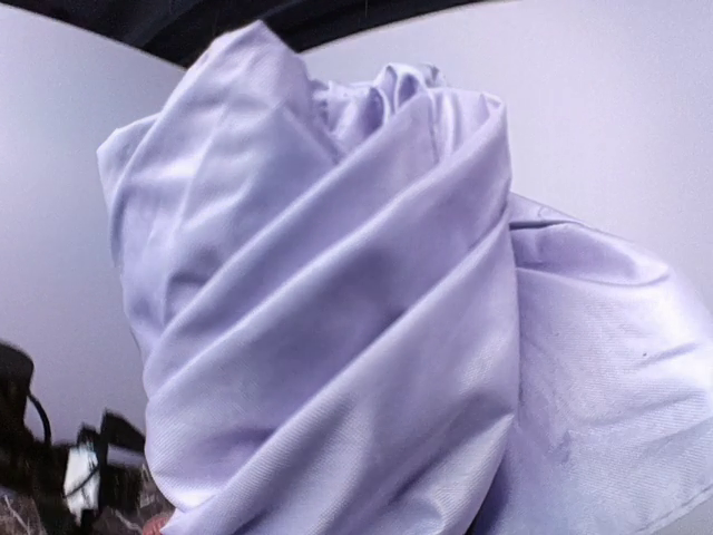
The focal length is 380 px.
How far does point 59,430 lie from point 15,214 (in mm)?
435

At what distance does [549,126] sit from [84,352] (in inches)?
36.72

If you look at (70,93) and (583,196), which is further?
(70,93)

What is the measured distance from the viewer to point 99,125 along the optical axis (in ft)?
1.922

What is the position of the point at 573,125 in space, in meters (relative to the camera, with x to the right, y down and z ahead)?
(0.326, -0.206, 0.457)

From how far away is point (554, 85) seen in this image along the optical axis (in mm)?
467

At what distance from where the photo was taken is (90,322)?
26.00 inches

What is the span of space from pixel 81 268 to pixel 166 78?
0.446m

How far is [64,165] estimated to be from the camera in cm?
55.0

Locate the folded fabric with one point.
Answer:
(357, 323)

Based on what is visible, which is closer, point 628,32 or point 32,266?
point 628,32

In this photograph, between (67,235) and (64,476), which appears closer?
(64,476)

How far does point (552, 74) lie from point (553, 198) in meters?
0.195

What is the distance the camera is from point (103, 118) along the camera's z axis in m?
0.589

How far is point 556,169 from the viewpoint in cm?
47.6

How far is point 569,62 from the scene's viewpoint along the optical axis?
449mm

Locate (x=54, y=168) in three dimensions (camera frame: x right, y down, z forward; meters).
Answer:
(-0.527, -0.180, 0.532)

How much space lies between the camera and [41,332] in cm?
56.8
